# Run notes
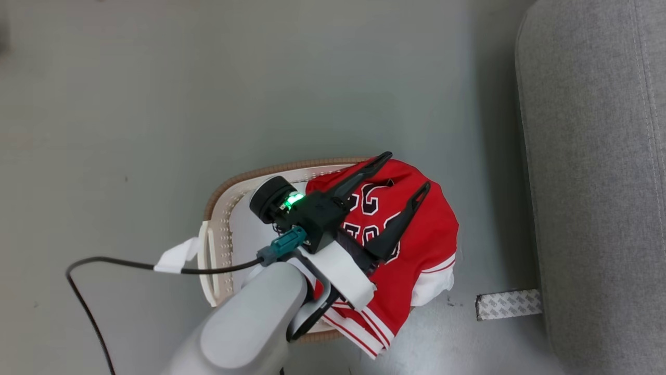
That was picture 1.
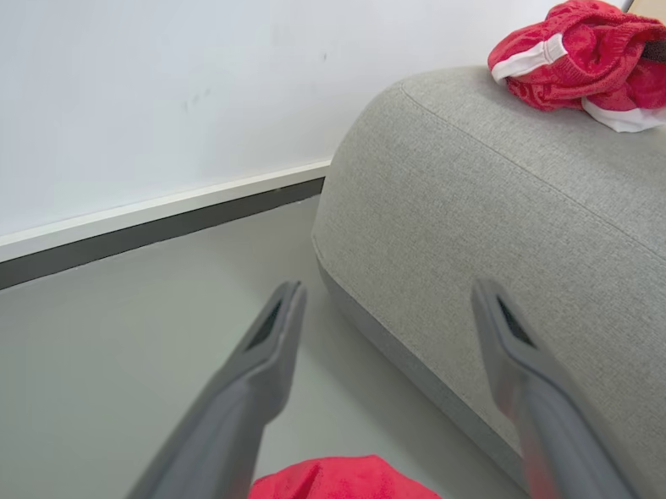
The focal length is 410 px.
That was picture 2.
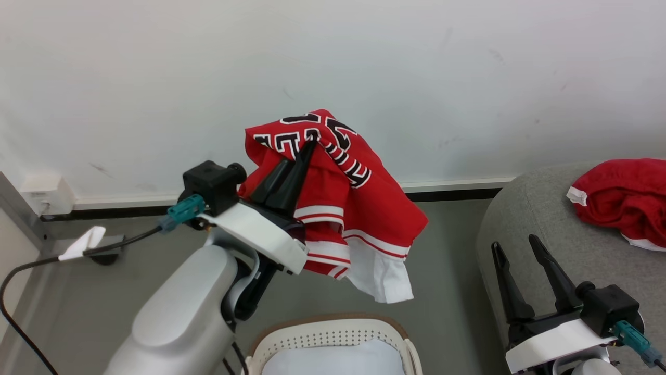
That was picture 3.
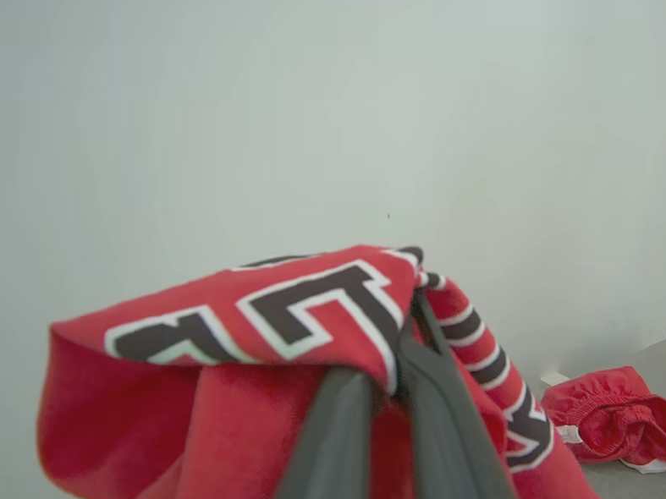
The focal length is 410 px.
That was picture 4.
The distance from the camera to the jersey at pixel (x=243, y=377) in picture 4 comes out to 3 inches.
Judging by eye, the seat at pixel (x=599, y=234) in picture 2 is 11 inches from the camera.
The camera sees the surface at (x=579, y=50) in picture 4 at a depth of 30 inches.
